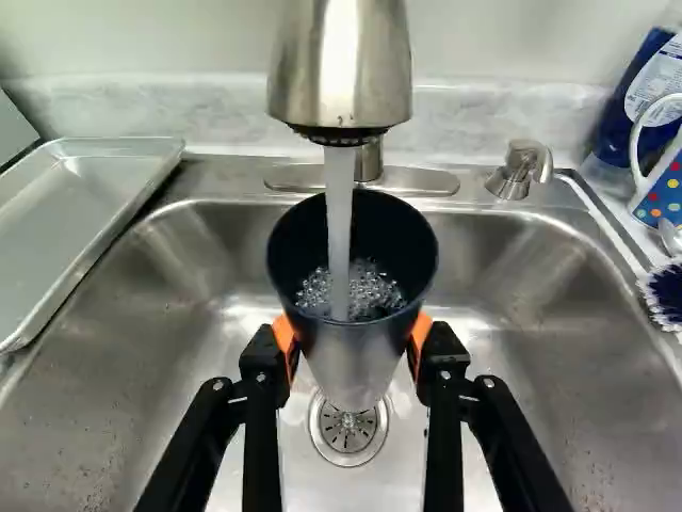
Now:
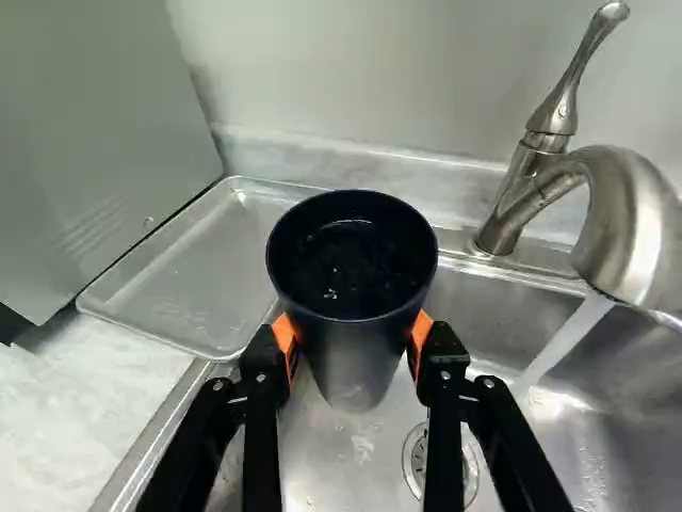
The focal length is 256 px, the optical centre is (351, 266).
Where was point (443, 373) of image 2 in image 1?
on the gripper
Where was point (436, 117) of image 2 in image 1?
[271, 25]
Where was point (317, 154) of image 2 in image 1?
[146, 94]
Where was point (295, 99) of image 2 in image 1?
[100, 27]
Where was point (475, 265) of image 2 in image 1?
hidden
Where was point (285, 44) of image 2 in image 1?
out of view
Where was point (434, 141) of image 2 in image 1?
hidden
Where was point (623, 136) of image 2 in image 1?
[478, 23]
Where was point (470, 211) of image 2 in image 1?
hidden
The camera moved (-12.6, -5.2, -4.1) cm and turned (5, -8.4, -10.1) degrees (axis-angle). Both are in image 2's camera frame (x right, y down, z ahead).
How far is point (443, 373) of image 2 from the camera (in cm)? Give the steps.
In image 1: it moves with the camera, so can't triangulate
Depth ≈ 12.6 cm
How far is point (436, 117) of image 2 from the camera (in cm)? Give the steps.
In image 1: (271, 25)
Lens distortion: small
Without the rotation = (271, 25) rotated by (-5, 8.4, 10.1) degrees = (352, 62)
Disparity in x = 352 − 436 = -84 px
Pixels from centre = 352 − 351 = 1 px
Depth = (focal length × move right − pixels from centre × move ahead) / disparity = (256 × (-12.6) − 1 × (-4.1)) / (-84) = (-3225.6 − (-4.1)) / (-84) = -3221.5 / (-84) = 38.4 cm
